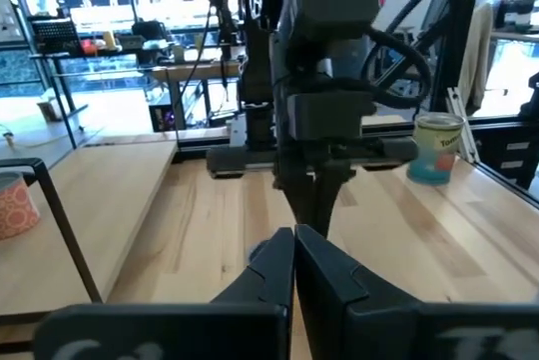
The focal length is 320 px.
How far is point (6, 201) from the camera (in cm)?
35.3
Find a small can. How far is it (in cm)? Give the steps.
Position in the image: (439, 125)
Edges: (430, 184), (441, 113)
Span in pixels = sqrt((441 - 430)^2 + (184 - 113)^2) = 72 px
Actual span: about 11.1 cm
Distance = focal length * actual span / span in pixels = 320 * 11.1 / 72 = 49.3 cm
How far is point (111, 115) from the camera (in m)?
3.461
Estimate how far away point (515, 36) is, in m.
2.476
